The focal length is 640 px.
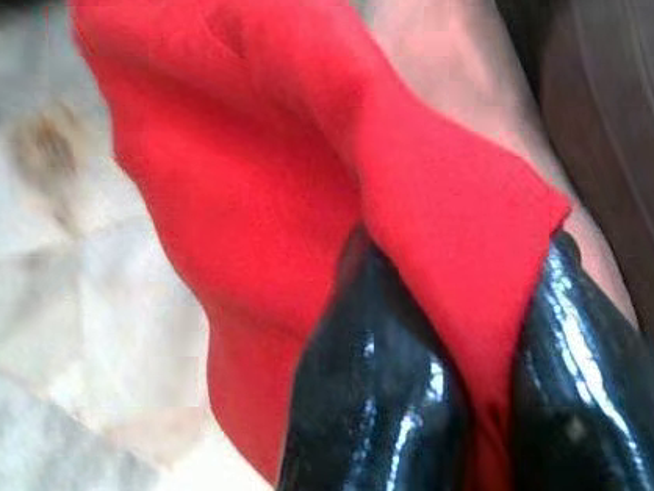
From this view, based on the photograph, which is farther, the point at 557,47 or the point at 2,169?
the point at 2,169

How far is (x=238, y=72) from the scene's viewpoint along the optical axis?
11.1 centimetres

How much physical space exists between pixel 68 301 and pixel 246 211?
0.800 m

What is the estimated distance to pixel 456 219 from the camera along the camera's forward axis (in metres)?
0.061

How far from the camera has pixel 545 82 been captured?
424 millimetres

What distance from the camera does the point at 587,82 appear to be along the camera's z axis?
1.252ft

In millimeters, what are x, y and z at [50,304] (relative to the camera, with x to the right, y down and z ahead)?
(-370, 77, 849)

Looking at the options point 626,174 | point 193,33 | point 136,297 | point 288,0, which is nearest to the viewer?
point 288,0

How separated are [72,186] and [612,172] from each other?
2.494 ft

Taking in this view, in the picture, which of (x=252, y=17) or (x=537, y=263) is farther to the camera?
(x=252, y=17)

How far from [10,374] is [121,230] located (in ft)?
0.755

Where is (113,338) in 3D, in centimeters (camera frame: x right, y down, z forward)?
(-27.4, 11.8, 81.3)

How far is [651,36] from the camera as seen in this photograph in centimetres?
35.7

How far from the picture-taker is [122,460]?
0.754 meters

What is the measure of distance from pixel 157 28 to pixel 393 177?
0.275 feet

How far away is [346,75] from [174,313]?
0.762 metres

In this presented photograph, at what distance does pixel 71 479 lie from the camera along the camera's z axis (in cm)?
75.8

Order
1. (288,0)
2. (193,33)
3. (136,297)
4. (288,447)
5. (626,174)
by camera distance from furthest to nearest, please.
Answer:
(136,297)
(626,174)
(193,33)
(288,0)
(288,447)

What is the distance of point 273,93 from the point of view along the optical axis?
0.102 m

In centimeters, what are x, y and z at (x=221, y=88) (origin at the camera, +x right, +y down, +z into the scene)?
(-2.0, -3.0, 11.7)

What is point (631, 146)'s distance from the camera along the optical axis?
0.360m

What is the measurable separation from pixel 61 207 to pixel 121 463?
1.213ft

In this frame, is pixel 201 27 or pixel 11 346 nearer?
pixel 201 27
